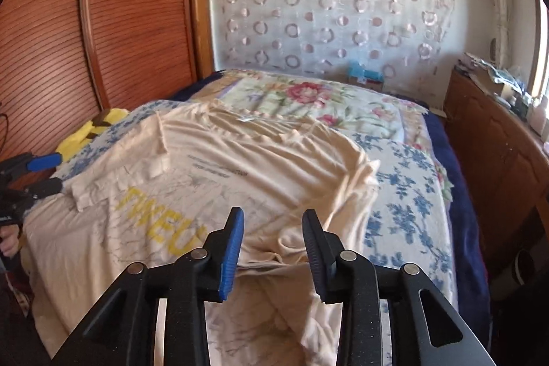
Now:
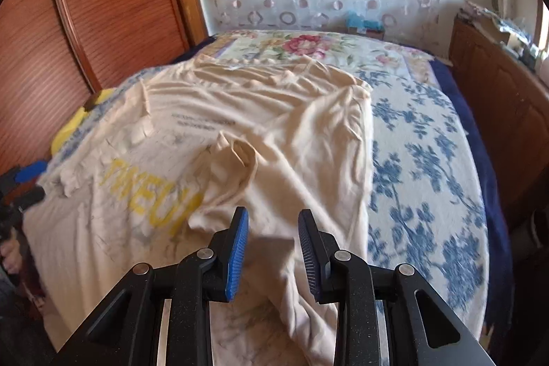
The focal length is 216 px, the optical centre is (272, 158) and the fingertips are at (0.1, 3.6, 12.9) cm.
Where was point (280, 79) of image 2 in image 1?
[287, 138]
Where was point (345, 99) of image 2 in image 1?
[341, 164]
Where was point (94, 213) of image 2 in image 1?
[110, 234]
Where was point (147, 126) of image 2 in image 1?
[165, 163]
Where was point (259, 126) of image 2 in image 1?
[269, 180]
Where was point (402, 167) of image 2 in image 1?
[382, 223]
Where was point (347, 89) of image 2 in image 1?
[344, 154]
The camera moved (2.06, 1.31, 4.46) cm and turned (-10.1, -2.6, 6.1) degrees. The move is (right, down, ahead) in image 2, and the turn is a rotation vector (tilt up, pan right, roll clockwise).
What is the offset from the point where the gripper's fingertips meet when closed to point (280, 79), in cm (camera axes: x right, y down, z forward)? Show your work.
Same point in image 1: (287, 138)
Lens distortion: too large to triangulate
Depth ≈ 28.0 cm
Right of the camera ≈ 1.1 cm
Down from the camera ≈ -10.6 cm
From the fingertips = (right, down, depth) - fingertips = (1.1, -10.6, 28.0) - (0.1, 3.6, 12.9) = (1.0, -14.2, 15.1) cm
Would the fingertips close on that exact spot? no
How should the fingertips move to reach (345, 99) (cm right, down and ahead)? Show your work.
Same point in image 1: (341, 164)
Lens distortion: too large to triangulate
Depth ≈ 21.5 cm
Right of the camera ≈ 7.8 cm
Down from the camera ≈ -6.2 cm
From the fingertips = (right, down, depth) - fingertips = (7.8, -6.2, 21.5) - (0.1, 3.6, 12.9) = (7.7, -9.8, 8.6) cm
Would the fingertips close on that exact spot? no
